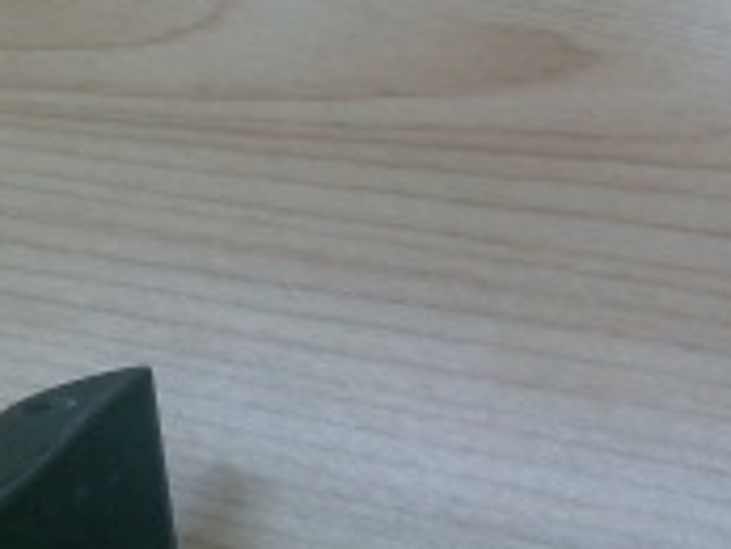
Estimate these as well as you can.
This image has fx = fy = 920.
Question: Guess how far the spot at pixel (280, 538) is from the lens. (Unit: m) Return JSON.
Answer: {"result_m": 0.098}

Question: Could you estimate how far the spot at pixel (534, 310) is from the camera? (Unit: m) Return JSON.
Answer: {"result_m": 0.105}

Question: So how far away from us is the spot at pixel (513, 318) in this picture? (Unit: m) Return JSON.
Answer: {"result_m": 0.105}

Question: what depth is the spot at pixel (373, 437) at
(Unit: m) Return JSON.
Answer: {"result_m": 0.102}

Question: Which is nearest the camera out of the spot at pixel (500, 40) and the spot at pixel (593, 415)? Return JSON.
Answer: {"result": "spot at pixel (593, 415)"}

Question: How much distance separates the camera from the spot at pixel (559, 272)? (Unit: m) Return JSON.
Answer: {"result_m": 0.107}

